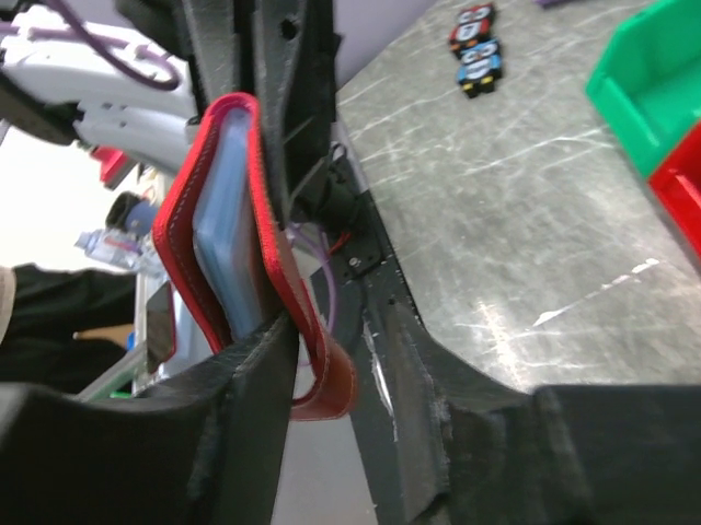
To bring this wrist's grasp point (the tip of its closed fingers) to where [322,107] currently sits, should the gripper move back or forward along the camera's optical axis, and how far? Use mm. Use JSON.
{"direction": "forward", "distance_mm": 61}

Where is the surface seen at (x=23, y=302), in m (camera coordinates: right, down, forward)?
(-0.902, 0.114, 1.146)

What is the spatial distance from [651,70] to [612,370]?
27.7 cm

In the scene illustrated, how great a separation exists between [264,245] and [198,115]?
136 millimetres

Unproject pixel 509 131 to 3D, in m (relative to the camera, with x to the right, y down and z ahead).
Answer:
(0.171, -0.146, 0.486)

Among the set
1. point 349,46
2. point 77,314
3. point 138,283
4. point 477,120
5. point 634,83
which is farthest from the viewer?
point 77,314

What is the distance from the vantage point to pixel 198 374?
85mm

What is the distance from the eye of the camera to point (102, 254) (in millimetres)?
740

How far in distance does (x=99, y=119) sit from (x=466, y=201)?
39.2 centimetres

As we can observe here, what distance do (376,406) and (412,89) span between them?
0.43 m

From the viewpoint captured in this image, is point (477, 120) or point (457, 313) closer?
point (457, 313)

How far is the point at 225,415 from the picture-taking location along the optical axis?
70 mm

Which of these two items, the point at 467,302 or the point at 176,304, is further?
the point at 176,304

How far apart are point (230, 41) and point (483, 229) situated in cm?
35.3

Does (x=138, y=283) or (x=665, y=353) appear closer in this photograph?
(x=665, y=353)

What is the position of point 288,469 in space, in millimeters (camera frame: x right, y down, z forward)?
(-83, 249, 509)

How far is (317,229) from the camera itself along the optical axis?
1.992 feet

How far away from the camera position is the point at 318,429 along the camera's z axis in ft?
1.65

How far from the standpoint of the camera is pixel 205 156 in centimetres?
12.4

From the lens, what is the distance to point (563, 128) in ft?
1.47

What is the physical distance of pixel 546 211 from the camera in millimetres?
428

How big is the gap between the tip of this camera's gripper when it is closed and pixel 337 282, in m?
0.41

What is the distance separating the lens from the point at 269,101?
164 millimetres

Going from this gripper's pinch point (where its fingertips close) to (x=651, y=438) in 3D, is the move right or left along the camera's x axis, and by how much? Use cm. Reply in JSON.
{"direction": "right", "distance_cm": 2.7}

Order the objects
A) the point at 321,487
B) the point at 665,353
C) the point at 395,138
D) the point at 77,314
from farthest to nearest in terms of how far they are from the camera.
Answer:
the point at 77,314, the point at 395,138, the point at 321,487, the point at 665,353

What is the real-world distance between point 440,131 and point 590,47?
0.18 meters

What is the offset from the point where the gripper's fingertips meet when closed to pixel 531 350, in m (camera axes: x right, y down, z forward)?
(0.163, 0.064, 0.241)
